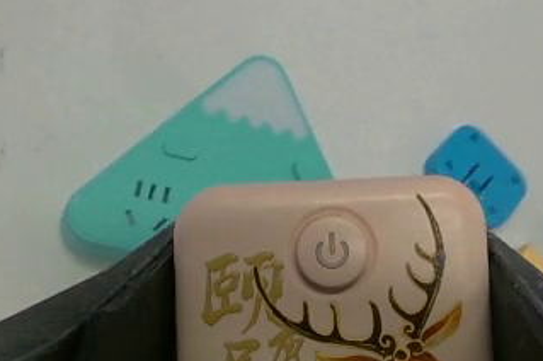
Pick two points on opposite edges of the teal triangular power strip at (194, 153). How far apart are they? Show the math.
Actual size ≈ 12.2 cm
Endpoints: (70, 200), (303, 113)
Size in the image = √((303 - 70)² + (200 - 113)²) = 249 px
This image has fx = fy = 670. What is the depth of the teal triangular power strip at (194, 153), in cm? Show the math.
Distance = focal length × actual size / size in the image = 670 × 12.2 / 249 = 32.8 cm
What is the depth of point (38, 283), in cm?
29.8
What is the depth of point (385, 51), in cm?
47.5
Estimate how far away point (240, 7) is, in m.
0.431
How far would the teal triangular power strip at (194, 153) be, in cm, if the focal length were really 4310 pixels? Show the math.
Distance = focal length × actual size / size in the image = 4310 × 12.2 / 249 = 211.2 cm
